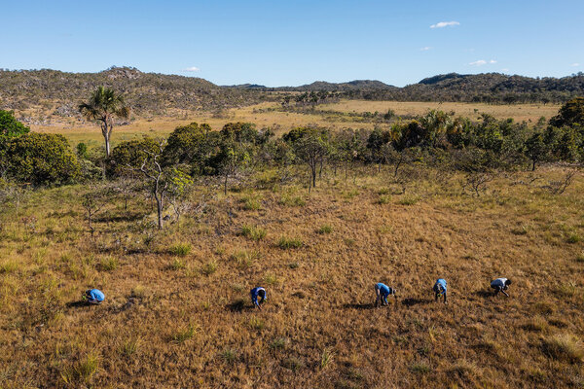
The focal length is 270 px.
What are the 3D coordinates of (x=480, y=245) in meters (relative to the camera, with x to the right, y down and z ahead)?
(9.98, 2.71, 14.08)

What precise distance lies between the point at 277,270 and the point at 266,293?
177cm

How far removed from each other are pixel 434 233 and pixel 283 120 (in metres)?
57.2

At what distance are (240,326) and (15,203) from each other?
19.7 metres

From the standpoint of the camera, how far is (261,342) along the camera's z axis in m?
8.03

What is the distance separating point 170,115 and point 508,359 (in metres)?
83.5

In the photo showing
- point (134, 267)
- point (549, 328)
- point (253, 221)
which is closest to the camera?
point (549, 328)

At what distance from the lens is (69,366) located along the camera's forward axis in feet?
22.7

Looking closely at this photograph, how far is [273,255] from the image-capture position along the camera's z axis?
13312 millimetres

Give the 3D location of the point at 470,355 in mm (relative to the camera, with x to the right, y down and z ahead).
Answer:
(5055, 4560, 7523)

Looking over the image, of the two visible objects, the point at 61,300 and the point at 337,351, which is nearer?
the point at 337,351

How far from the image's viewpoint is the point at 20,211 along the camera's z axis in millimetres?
17203

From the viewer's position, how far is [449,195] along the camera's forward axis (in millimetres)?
22406

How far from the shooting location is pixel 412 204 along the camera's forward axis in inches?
806

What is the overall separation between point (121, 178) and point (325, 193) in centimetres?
1738

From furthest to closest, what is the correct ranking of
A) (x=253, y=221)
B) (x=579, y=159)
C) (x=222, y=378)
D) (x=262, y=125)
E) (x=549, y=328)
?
(x=262, y=125)
(x=579, y=159)
(x=253, y=221)
(x=549, y=328)
(x=222, y=378)

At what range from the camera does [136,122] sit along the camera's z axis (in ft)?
213

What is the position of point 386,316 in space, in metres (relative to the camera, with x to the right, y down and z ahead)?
(3.31, 4.25, 9.26)

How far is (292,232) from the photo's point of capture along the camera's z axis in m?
15.7

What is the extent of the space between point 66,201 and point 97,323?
50.5 feet

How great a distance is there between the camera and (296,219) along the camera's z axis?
17.6m

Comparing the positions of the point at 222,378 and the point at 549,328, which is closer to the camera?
the point at 222,378

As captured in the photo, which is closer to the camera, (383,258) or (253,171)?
(383,258)
